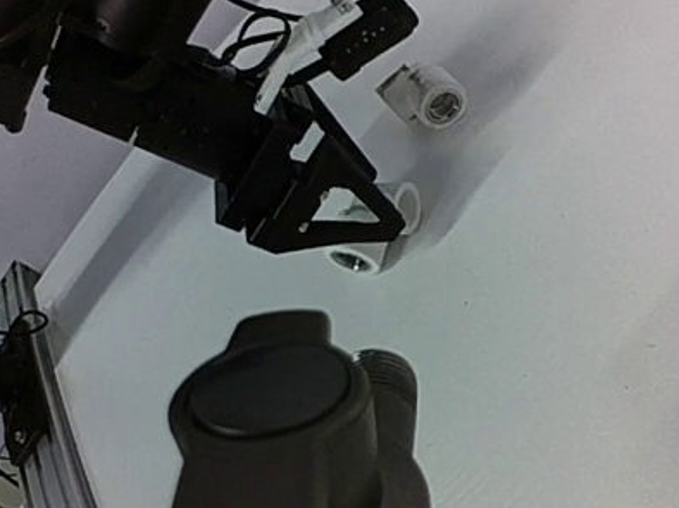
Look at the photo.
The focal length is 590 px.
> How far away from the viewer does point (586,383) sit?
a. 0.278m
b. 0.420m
a. 0.278m
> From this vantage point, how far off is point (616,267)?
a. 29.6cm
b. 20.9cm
a. 29.6cm
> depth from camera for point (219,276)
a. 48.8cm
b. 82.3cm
a. 48.8cm
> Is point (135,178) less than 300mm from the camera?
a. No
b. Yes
a. No
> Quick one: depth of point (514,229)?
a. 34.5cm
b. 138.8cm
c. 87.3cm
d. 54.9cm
a. 34.5cm
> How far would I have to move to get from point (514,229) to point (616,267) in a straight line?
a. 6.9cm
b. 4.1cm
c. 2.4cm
a. 6.9cm
